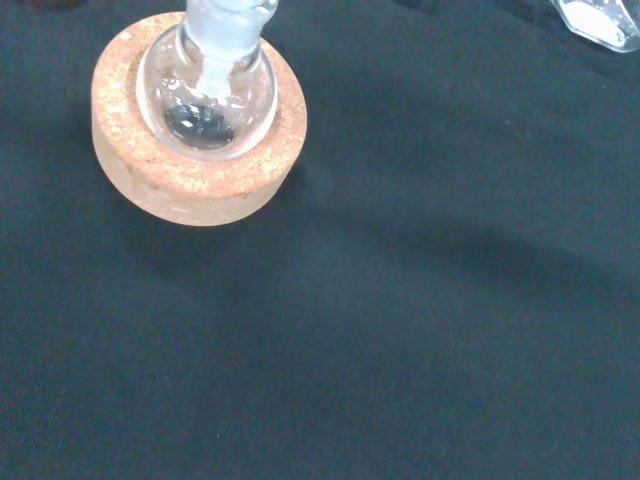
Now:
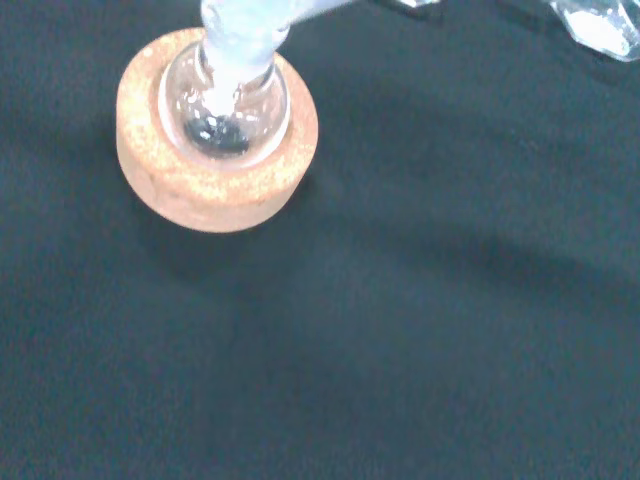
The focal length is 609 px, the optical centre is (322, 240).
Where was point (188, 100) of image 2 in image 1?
[169, 87]
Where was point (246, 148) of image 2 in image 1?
[231, 138]
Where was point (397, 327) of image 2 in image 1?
[389, 325]
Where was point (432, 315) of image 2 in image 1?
[426, 312]
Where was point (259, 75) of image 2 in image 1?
[246, 55]
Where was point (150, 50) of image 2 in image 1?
[128, 34]
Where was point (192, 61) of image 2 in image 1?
[172, 46]
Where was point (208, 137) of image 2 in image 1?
[190, 126]
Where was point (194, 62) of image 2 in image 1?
[175, 46]
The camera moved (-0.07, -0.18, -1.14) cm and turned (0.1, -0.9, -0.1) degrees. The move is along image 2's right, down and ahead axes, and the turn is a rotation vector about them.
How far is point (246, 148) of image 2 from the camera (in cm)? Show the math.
Match in image 1: (231, 138)
Lens distortion: small
Corrected for the turn = (231, 138) rotated by (-0.1, 0.9, 0.1) degrees = (241, 139)
Shift in y = 139 − 148 = -9 px, too small to triangulate
Estimated depth ≈ 23.3 cm
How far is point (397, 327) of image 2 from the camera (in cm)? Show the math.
Match in image 1: (389, 325)
Lens distortion: small
Corrected for the turn = (389, 325) rotated by (-0.1, 0.9, 0.1) degrees = (399, 326)
Shift in x = 399 − 397 = 2 px, too small to triangulate
Estimated depth ≈ 26.1 cm
